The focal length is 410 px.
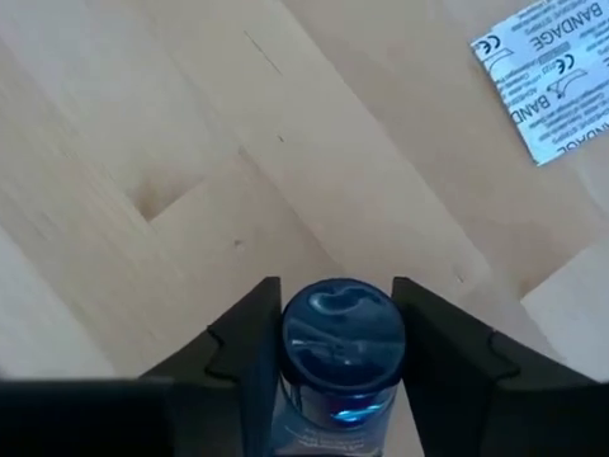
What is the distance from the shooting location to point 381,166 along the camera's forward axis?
0.525 ft

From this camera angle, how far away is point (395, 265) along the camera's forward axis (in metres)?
0.161

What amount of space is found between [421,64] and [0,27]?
165 millimetres

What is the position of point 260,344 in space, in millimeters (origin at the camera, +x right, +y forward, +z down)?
(-8, 71, 20)

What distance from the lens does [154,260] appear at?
0.528ft

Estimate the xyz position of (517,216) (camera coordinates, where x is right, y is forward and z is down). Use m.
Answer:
(0.083, 0.161, -0.005)

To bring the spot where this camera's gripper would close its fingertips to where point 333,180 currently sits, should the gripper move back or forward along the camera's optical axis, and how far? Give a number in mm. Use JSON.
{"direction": "forward", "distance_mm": 51}

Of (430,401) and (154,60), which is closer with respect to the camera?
(430,401)

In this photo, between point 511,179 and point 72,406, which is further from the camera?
point 511,179

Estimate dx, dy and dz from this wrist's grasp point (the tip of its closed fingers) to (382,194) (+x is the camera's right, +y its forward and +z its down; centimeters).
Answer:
(2.1, 5.1, -3.1)

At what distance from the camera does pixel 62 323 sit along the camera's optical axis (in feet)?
0.530

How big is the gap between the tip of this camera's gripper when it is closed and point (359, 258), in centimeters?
5.4

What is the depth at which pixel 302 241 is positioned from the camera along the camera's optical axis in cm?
16.1

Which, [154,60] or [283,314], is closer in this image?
[283,314]

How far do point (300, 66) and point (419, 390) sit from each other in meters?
0.124

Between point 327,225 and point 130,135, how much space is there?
3.34 inches

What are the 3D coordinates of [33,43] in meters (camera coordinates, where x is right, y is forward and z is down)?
(-0.106, 0.158, -0.072)

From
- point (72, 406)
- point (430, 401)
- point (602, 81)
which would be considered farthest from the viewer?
point (602, 81)

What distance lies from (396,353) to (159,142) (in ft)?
0.398

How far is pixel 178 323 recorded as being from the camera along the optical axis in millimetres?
162

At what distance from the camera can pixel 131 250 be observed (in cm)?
16.1

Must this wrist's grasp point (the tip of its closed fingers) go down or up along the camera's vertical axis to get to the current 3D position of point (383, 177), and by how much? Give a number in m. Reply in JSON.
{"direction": "up", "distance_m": 0.038}

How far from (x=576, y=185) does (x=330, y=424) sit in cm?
13.6

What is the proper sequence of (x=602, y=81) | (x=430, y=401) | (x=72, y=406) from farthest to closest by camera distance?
(x=602, y=81)
(x=430, y=401)
(x=72, y=406)

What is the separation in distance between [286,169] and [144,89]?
64 millimetres

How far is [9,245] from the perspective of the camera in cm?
16.1

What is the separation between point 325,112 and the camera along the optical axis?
159mm
